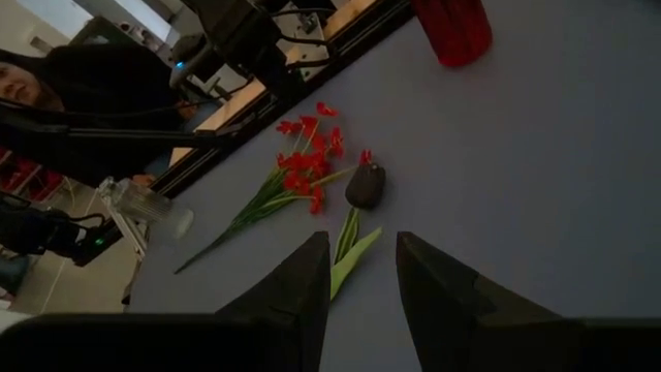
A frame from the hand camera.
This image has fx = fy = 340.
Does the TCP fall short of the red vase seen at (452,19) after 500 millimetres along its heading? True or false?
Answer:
False
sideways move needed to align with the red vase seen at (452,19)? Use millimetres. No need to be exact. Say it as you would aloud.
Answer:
Right one hundred one millimetres
